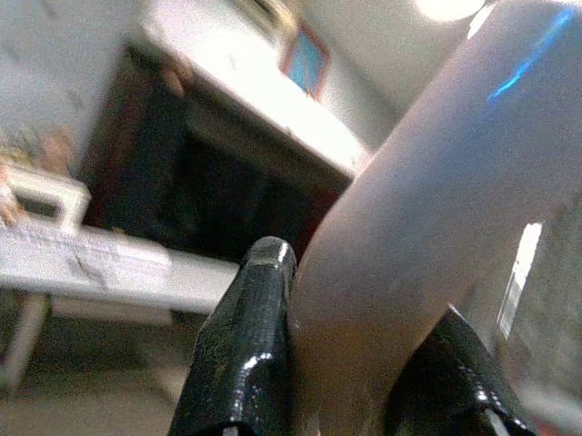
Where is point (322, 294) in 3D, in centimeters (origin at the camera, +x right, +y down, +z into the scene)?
(0.5, 1.3, 5.9)

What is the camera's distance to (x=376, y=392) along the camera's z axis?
6.4 centimetres

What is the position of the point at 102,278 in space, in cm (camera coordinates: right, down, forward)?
(-48.2, 16.7, 94.9)

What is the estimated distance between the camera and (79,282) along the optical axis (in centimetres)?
90.1

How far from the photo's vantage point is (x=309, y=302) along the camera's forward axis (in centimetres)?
6.0

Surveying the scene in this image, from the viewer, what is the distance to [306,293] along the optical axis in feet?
0.20

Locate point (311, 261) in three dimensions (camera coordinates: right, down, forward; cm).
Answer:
(0.4, 0.8, 6.1)

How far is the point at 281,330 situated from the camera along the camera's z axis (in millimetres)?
62

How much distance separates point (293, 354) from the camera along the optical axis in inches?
2.43

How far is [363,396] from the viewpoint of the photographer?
0.06 metres

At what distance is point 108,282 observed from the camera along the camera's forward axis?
0.95 meters

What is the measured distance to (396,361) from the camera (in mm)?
61
